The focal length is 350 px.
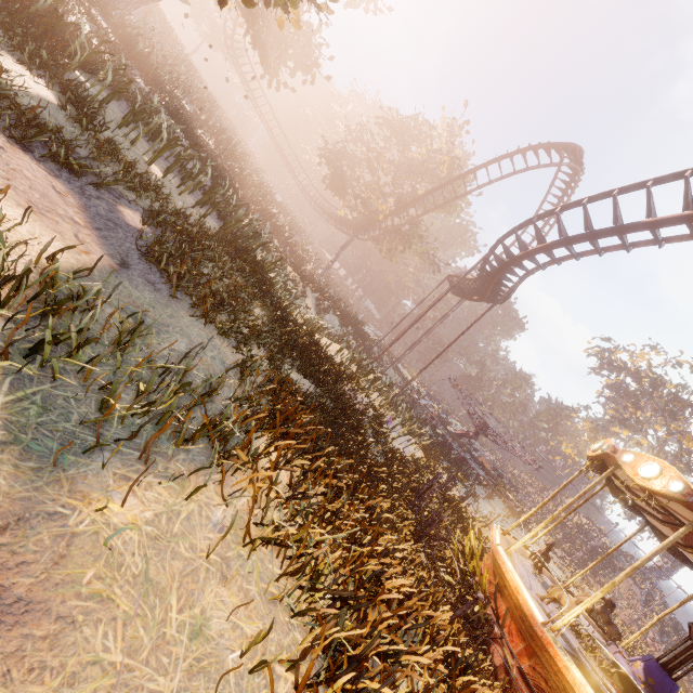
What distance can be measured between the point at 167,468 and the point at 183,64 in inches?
1529

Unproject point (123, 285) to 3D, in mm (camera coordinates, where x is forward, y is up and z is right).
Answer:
(3914, 691, -2514)

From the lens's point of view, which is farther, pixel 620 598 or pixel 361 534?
pixel 620 598

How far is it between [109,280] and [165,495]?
2.62 meters

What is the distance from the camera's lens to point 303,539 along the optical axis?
107 inches

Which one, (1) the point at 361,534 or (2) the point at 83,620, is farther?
(1) the point at 361,534

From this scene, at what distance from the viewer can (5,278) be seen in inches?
85.4

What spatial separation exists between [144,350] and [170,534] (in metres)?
1.84

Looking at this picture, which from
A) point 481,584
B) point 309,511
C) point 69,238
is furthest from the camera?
point 481,584

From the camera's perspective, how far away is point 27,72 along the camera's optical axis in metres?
5.91

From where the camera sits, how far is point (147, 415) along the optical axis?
2.70 meters

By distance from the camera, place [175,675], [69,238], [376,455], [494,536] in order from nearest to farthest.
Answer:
[175,675]
[69,238]
[494,536]
[376,455]

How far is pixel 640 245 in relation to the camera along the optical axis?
41.0ft

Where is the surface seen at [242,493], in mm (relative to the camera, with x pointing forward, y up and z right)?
(2678, -1134, -808)

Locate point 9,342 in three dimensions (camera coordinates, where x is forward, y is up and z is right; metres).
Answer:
(2.07, 0.02, -2.02)

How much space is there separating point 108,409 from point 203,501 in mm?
906

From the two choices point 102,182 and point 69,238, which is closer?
point 69,238

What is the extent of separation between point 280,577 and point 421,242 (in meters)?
38.6

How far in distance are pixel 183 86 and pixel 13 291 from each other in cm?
3270

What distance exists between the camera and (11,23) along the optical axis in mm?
6227

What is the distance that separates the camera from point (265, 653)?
2018mm

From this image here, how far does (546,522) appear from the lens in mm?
8109

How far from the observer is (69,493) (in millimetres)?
1831
